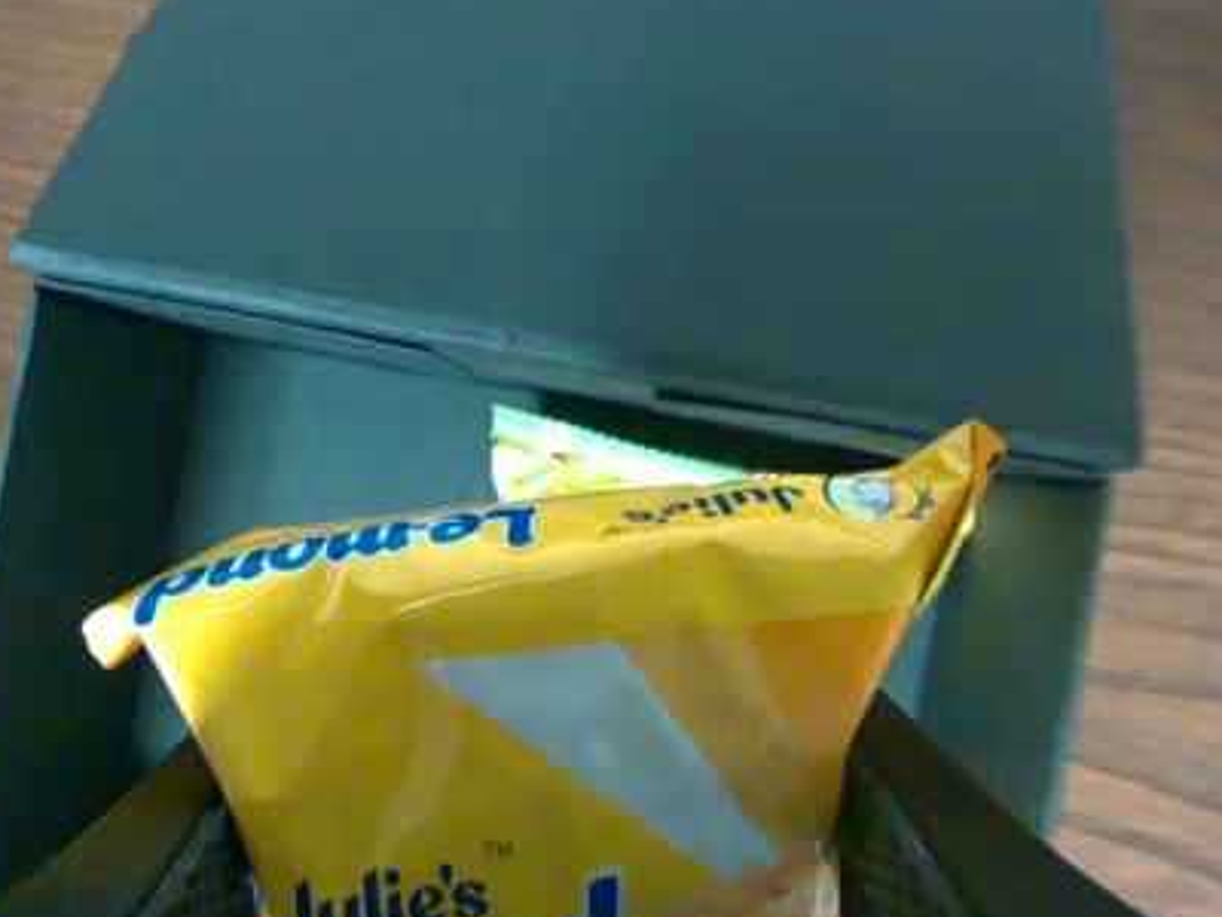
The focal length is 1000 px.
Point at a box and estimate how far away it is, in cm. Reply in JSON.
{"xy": [597, 129], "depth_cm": 19.3}
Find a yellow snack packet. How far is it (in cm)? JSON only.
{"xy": [523, 698], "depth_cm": 7.0}
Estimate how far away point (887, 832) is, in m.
0.065
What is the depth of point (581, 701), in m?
0.070
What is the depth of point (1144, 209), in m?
0.241
